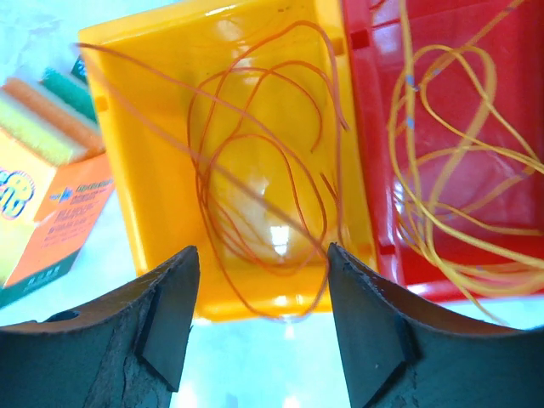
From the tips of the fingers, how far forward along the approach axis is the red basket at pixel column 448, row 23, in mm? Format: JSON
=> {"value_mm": 124}
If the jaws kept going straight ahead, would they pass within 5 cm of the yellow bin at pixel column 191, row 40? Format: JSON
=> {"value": false}
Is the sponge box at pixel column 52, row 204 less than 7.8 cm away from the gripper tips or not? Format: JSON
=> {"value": false}
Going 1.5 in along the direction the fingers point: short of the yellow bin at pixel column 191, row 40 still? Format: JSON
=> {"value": true}
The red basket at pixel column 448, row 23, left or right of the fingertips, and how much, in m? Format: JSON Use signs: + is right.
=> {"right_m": 0.107}
